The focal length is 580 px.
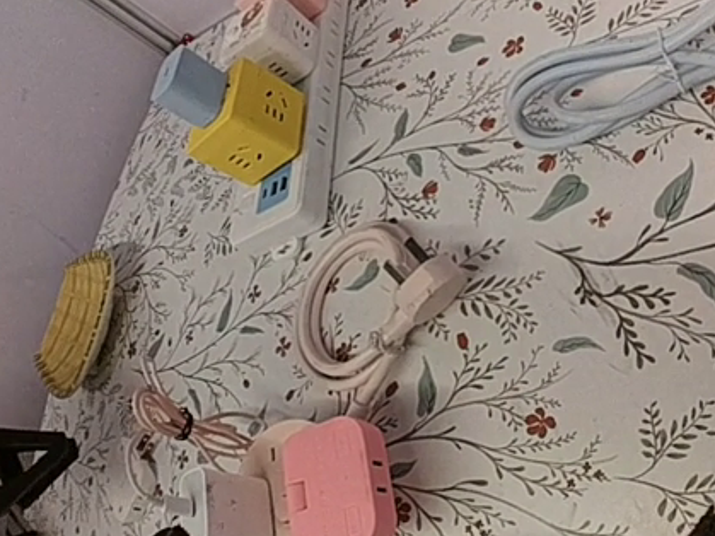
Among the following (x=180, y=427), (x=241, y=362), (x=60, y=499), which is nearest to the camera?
(x=180, y=427)

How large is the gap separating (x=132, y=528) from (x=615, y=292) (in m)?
0.424

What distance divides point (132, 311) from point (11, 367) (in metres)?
0.295

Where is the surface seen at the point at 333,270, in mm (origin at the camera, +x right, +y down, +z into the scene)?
(-15, 2, 374)

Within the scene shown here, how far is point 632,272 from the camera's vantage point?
24.1 centimetres

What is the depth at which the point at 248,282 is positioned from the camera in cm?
44.3

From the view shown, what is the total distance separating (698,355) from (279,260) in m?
0.295

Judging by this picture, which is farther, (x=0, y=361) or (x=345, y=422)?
(x=0, y=361)

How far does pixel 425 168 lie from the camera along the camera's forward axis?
358 mm

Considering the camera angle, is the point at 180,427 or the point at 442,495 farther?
the point at 180,427

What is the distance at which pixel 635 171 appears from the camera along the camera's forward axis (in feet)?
0.843

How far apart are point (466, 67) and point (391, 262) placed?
6.08 inches

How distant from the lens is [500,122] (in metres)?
0.329

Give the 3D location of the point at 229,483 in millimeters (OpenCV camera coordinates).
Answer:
(-69, 111, 285)

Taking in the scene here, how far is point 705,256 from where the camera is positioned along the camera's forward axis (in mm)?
219

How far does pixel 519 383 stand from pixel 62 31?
83.2 cm

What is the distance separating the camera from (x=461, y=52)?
37.9cm

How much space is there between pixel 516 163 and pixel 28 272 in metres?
0.698

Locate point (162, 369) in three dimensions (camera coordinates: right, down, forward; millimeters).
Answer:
(-172, 88, 487)

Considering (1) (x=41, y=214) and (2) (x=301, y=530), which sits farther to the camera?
(1) (x=41, y=214)

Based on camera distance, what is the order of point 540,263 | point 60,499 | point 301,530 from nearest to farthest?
1. point 301,530
2. point 540,263
3. point 60,499

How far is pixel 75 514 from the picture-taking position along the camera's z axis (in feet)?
1.719

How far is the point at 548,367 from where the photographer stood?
0.252m
